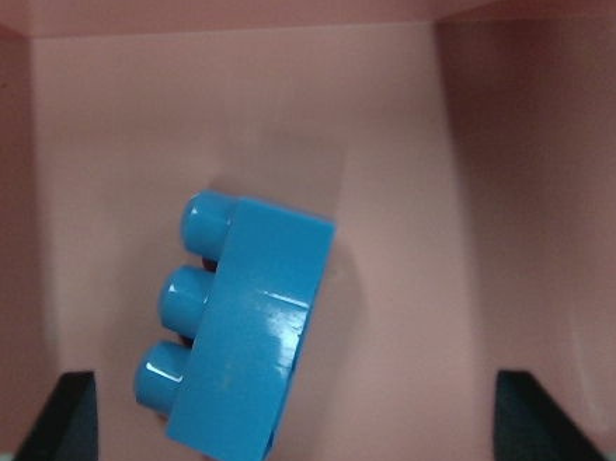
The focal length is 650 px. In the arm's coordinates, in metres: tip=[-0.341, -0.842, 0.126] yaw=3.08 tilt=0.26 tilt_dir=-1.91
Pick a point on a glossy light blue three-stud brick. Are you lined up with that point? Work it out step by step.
Glossy light blue three-stud brick: pixel (221, 388)
Where the gripper would land: (271, 331)
Offset right in the picture: about -0.019 m
Offset up in the picture: about -0.020 m
Picture right, in the arm's axes = (cos(yaw), sin(yaw)) = (cos(3.08), sin(3.08)) = (-0.998, 0.062)
Picture up, in the arm's axes = (-sin(yaw), cos(yaw)) = (-0.062, -0.998)
Move = offset right * picture right + offset up * picture up = -0.019 * (-0.998, 0.062) + (-0.020) * (-0.062, -0.998) = (0.020, 0.019) m
Goal = tip + move = (-0.341, -0.842) + (0.020, 0.019) = (-0.321, -0.823) m
Length of the move = sqrt(0.020^2 + 0.019^2) = 0.028 m
Lined up (within 0.02 m)? 0.028 >= 0.02, so no
